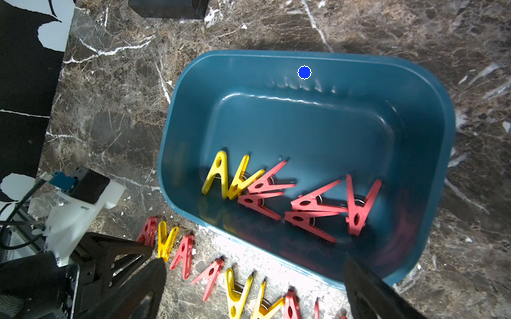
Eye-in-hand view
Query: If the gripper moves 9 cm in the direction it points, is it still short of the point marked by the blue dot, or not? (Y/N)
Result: Y
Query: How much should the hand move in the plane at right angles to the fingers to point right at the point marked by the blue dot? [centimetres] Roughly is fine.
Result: right: 5; up: 8
